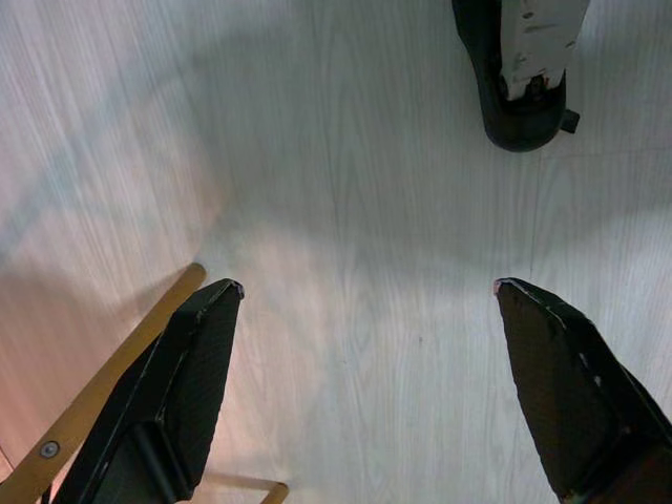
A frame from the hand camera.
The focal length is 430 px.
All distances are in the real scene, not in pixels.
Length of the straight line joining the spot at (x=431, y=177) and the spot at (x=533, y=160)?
~0.098 metres
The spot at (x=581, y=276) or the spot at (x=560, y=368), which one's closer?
That's the spot at (x=560, y=368).
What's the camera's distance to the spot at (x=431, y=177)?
The camera is 0.428 metres from the spot at (x=431, y=177).
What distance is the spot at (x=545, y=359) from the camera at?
Its depth is about 0.084 metres.
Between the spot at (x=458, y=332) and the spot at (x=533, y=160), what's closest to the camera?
the spot at (x=533, y=160)
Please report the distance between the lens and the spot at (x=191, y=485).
Close to 0.075 metres.
